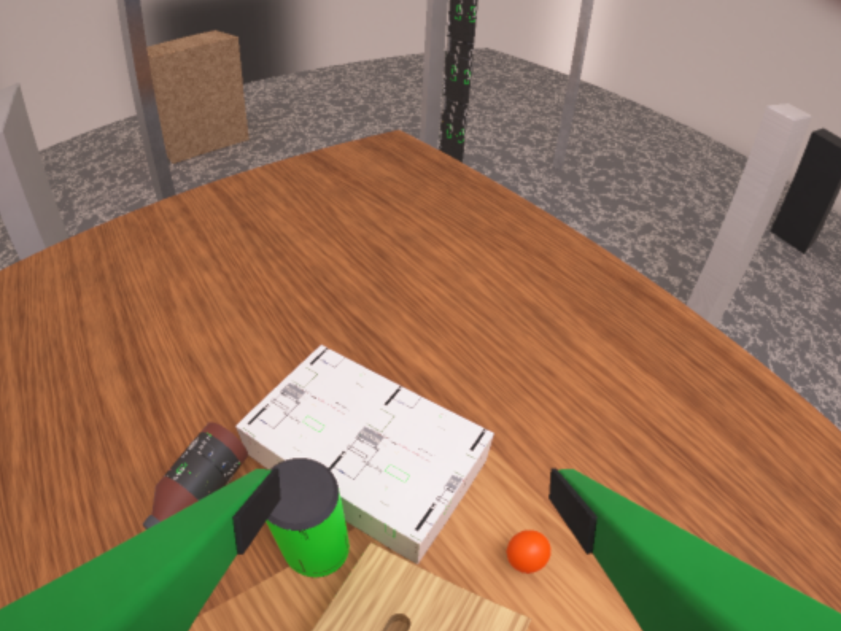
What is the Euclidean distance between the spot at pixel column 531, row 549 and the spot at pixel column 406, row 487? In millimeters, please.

130

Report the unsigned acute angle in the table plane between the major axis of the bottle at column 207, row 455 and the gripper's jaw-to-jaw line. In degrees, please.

65

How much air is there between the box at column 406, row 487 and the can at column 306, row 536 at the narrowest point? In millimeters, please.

8

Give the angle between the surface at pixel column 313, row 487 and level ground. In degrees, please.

0

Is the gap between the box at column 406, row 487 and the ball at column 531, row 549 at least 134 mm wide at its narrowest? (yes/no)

No

